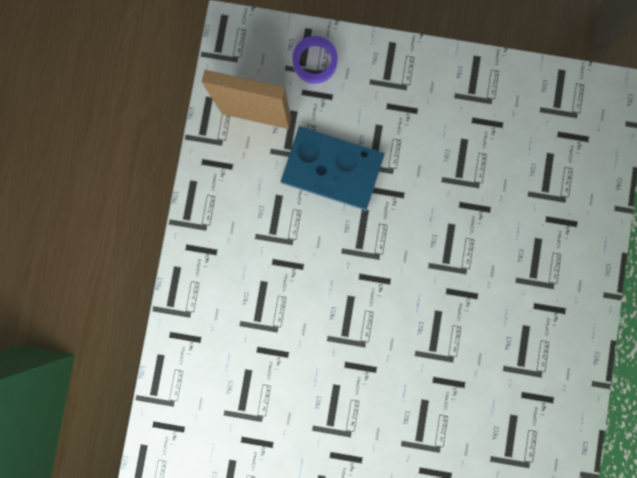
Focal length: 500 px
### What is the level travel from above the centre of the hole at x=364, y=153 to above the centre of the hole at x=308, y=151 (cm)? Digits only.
12.5

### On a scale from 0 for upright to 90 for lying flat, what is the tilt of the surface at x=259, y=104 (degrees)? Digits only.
0

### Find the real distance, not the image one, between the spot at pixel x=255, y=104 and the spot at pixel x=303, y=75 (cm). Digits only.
17.4

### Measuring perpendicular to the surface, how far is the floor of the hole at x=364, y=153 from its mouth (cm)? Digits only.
1.9

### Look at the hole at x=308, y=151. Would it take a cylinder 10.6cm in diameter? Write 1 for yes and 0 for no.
0

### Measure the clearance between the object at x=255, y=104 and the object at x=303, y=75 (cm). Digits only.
9.2

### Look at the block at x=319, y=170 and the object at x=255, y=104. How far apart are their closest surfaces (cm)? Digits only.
2.2

